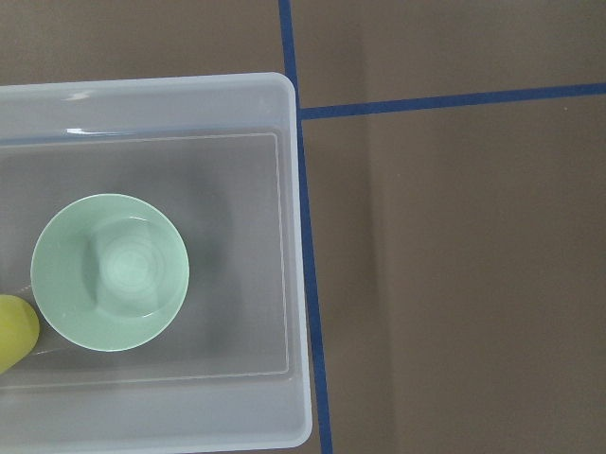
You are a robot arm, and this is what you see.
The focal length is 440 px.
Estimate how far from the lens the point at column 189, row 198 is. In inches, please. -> 15.1
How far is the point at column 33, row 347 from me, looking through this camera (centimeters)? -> 38.0
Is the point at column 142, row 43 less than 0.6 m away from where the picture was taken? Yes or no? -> yes
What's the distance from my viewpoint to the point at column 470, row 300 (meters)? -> 0.388
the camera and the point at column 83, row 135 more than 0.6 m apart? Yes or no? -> no
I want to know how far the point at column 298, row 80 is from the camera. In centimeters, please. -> 38.6
